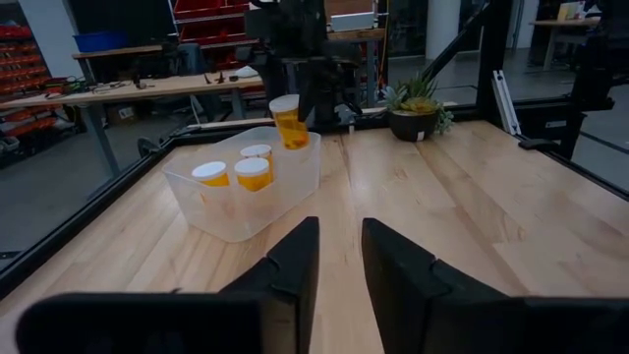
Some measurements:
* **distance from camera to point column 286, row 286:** 2.4 inches.
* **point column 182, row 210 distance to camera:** 17.2 inches.
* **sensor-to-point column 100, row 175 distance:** 111.0 inches.
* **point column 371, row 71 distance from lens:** 120.1 inches.
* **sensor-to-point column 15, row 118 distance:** 131.9 inches.
